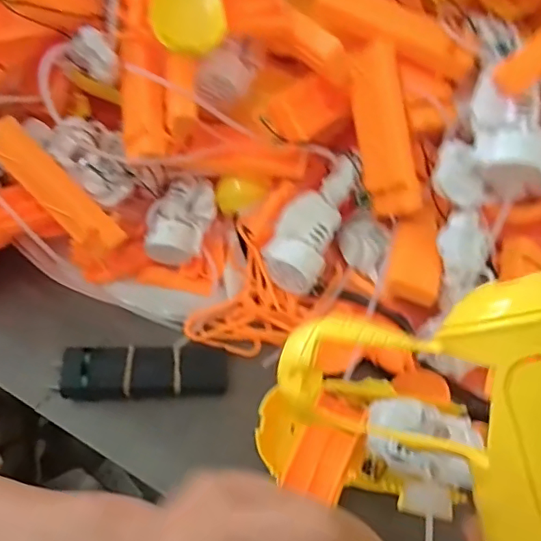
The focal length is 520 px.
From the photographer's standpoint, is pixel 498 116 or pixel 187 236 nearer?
pixel 498 116

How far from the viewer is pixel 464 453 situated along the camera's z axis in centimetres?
17.7

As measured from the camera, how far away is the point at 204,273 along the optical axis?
39.4 cm

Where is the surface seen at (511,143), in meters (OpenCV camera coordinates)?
(0.144, -0.076, 0.315)

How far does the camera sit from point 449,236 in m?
0.334

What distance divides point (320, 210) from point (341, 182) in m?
0.024

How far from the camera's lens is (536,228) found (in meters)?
0.386

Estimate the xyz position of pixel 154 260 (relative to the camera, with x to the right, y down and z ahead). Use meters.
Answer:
(-0.087, -0.008, 0.387)

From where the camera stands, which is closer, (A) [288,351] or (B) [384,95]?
(A) [288,351]

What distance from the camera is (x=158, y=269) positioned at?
39.5 cm

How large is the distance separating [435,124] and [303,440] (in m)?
0.223

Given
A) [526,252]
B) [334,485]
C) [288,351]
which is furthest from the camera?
[526,252]

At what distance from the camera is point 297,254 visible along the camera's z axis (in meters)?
0.349

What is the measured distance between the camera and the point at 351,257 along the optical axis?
384 mm

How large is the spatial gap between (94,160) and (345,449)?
268 millimetres

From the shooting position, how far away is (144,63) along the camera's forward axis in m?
0.368

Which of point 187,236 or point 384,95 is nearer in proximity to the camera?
point 384,95

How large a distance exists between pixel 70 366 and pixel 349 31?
0.290m

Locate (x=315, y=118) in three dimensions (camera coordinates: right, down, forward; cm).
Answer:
(3.1, -10.6, 36.5)

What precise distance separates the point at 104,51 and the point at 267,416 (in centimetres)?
27.2

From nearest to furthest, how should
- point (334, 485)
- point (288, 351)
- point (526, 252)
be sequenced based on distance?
point (288, 351), point (334, 485), point (526, 252)

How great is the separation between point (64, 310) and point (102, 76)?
17.7 centimetres

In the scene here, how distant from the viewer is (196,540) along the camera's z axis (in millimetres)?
138
